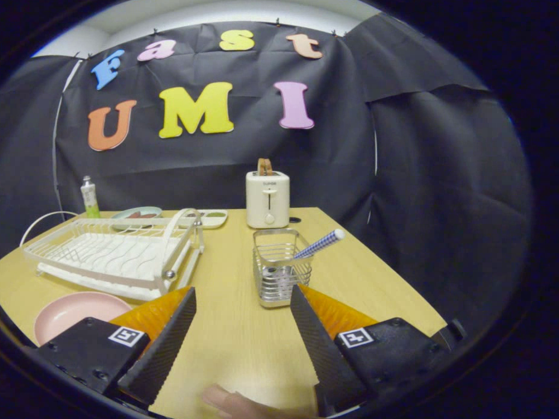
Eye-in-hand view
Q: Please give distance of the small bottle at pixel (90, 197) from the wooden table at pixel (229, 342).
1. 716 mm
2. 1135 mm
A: 1
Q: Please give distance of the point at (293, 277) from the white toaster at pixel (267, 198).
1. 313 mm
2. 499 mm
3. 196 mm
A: 1
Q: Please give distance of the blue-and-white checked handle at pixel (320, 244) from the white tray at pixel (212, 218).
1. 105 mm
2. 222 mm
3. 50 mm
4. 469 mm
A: 4
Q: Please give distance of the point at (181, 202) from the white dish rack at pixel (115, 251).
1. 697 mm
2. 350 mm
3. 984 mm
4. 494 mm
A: 4
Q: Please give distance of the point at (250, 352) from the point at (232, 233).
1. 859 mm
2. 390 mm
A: 2
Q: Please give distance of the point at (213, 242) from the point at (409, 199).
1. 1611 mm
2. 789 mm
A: 2
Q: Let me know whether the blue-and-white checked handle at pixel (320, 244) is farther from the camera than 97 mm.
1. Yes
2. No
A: 1
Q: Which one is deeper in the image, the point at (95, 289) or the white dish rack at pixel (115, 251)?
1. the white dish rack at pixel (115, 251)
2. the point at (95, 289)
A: 1
